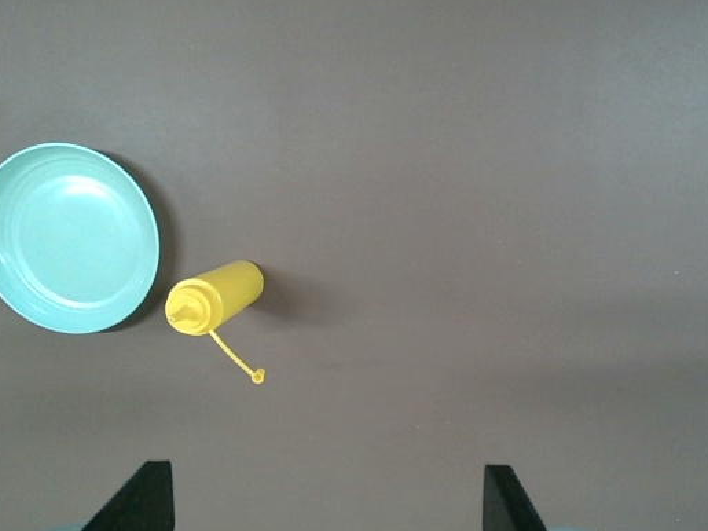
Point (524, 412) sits 56.8 centimeters from the camera.
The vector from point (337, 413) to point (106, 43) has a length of 45.7 centimeters.
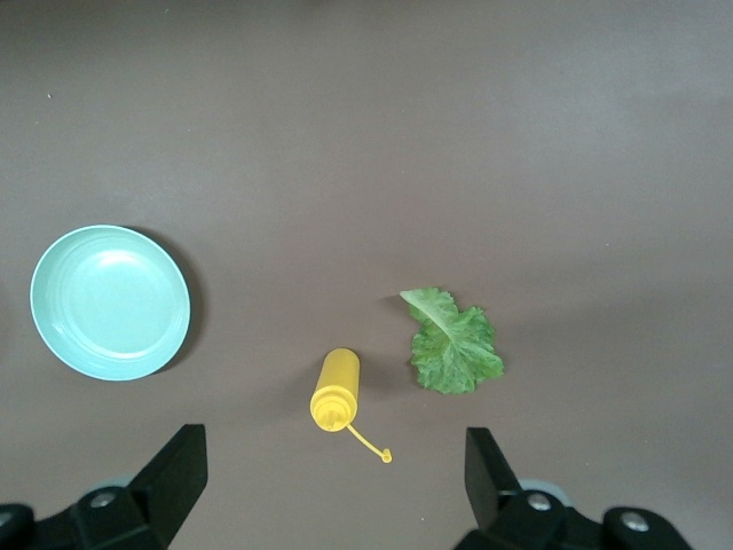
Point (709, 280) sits 57.1 centimeters from the camera.
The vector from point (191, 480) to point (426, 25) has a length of 54.5 centimeters.
